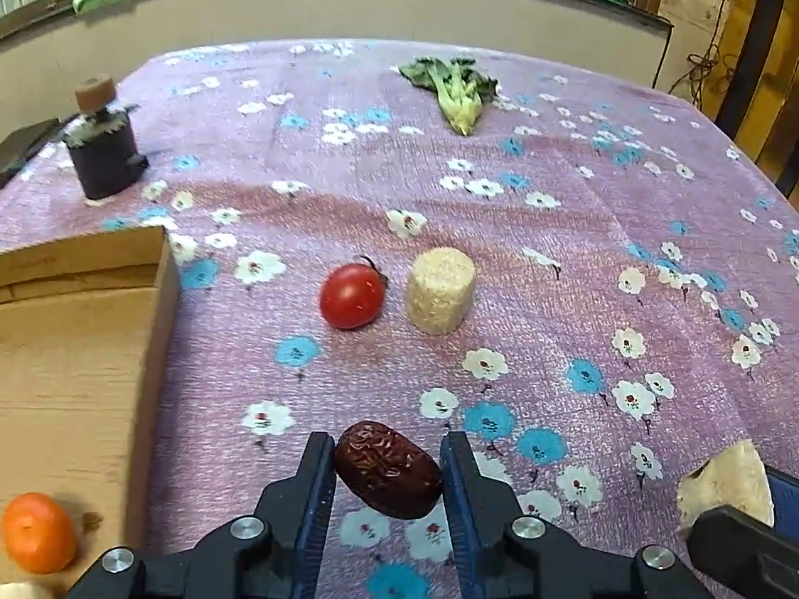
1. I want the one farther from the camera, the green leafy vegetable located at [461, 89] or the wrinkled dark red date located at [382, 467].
the green leafy vegetable
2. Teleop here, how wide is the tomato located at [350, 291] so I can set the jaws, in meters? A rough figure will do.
roughly 0.03m
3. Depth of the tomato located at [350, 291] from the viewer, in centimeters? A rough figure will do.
roughly 20cm
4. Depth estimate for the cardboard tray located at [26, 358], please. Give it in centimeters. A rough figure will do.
roughly 18cm
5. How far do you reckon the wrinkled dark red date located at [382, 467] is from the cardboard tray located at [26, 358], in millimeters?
roughly 216mm
